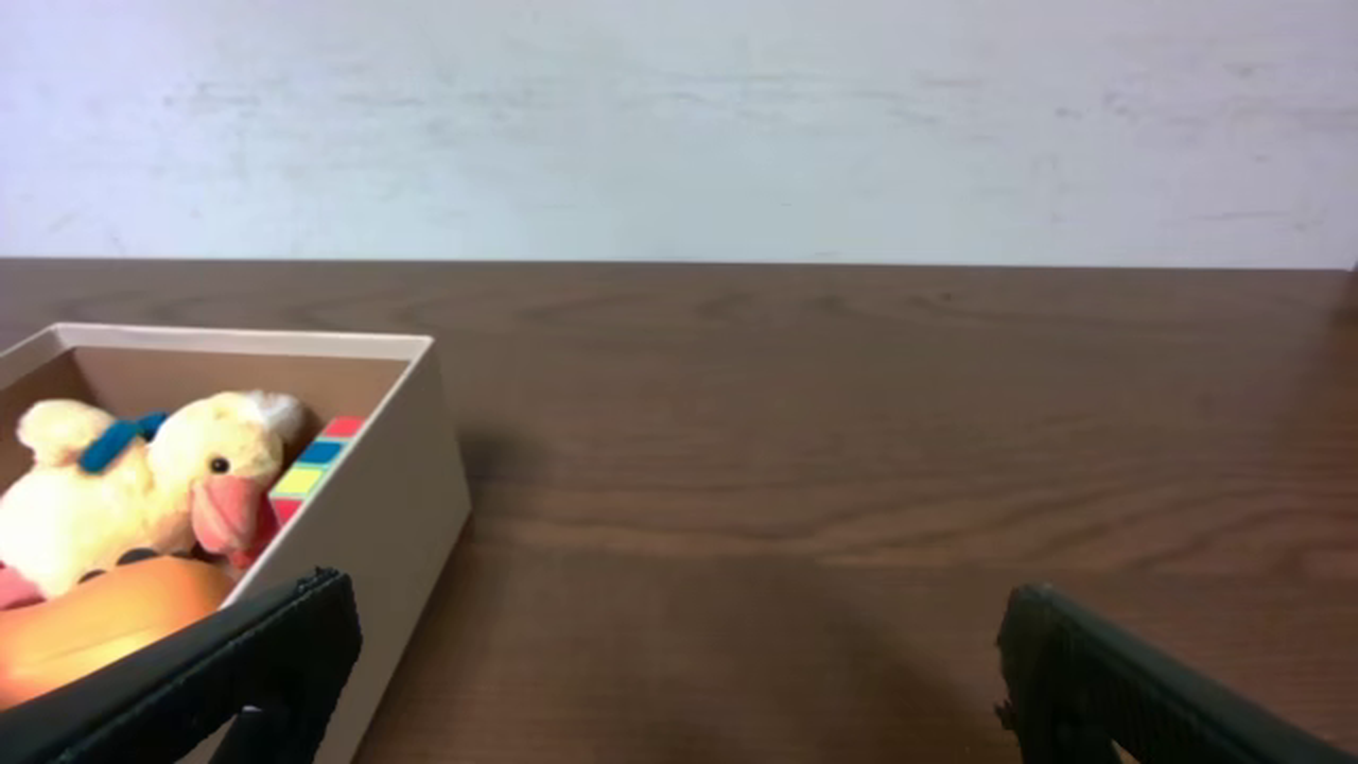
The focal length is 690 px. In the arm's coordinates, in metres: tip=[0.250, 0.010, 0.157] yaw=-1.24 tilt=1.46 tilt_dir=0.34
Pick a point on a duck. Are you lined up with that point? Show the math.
Duck: pixel (141, 487)
Spot straight below the gripper: below the picture
Error right in the picture ~ -0.219 m
Error up in the picture ~ 0.146 m
Picture right, in the arm's axes = (cos(yaw), sin(yaw)) = (cos(-1.24), sin(-1.24)) = (0.325, -0.946)
Picture up, in the arm's axes = (-sin(yaw), cos(yaw)) = (0.946, 0.325)
Move = error right * picture right + error up * picture up = -0.219 * (0.325, -0.946) + 0.146 * (0.946, 0.325) = (0.067, 0.255) m
Goal = tip + move = (0.250, 0.010) + (0.067, 0.255) = (0.317, 0.265) m
Distance to move = sqrt(0.067**2 + 0.255**2) = 0.264 m
Lined up (within 0.02 m)? 0.264 >= 0.02, so no
